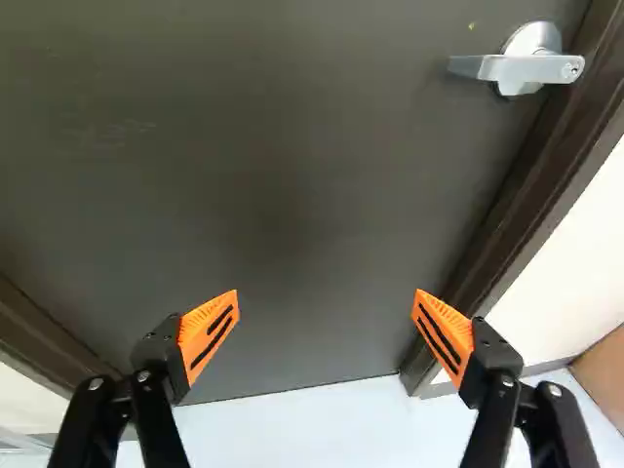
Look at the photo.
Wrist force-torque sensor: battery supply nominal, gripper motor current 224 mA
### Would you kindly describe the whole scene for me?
A closed dark grey door with a silver lever handle at the upper right fills most of the view, set in a dark brown frame with pale walls beside it. The floor is light-coloured, and two black gripper fingers with orange tips reach in from the bottom of the photo.

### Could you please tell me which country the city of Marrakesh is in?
Marrakesh is in Morocco.

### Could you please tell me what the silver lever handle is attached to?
The silver lever handle is on the dark door, near its frame.

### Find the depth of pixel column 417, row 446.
Close to 72.4 centimeters.

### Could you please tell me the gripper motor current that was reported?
224 mA

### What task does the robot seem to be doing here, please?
Probably approaching a door to open it.

